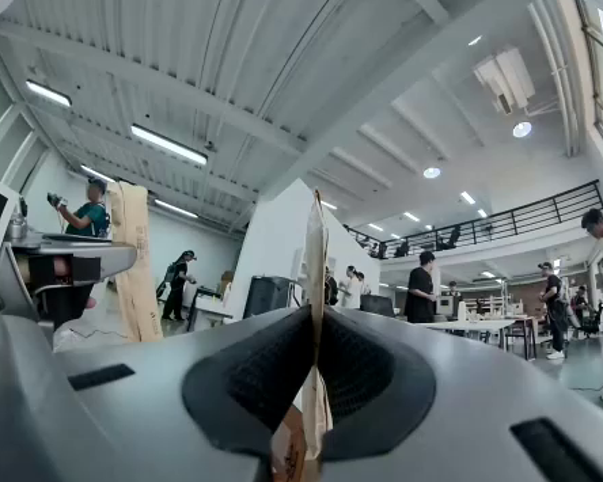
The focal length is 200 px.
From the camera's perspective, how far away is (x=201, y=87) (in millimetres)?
1685

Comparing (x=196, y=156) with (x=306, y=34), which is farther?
(x=196, y=156)

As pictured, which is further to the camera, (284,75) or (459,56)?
(459,56)

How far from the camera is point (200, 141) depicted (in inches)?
103.86

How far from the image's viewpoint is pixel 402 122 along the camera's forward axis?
4817 mm

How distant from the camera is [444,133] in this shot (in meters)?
4.694

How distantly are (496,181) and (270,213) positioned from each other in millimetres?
6386

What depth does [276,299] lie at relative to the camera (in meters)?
2.846

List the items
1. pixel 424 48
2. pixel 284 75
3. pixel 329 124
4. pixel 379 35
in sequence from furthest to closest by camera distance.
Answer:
pixel 329 124, pixel 284 75, pixel 379 35, pixel 424 48

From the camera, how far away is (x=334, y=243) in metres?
5.108

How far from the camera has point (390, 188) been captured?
777.5 cm

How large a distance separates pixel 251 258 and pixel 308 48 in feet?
9.588

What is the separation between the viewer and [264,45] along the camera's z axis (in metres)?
1.196

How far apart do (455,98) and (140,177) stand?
26.304 feet

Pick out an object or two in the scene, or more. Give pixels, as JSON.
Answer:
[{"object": "pack", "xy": [313, 270]}]

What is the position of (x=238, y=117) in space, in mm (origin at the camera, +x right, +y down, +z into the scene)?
(-696, -1287, 1897)

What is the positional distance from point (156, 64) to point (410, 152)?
6944mm

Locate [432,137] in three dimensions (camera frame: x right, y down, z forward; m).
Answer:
(3.934, -3.007, 4.927)
